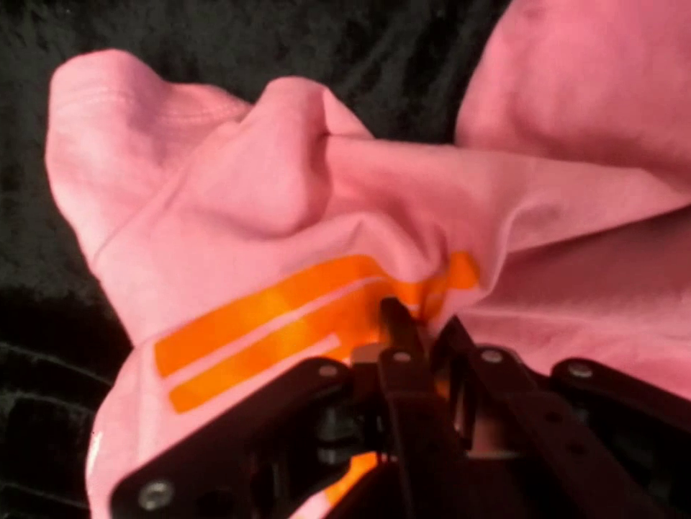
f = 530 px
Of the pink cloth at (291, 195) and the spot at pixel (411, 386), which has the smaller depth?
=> spot at pixel (411, 386)
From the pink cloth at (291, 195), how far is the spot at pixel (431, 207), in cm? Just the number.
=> 4.0
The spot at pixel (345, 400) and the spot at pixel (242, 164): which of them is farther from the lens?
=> spot at pixel (242, 164)
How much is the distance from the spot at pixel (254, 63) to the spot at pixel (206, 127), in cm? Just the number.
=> 2.9
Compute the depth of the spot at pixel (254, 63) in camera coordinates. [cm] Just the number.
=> 17.1
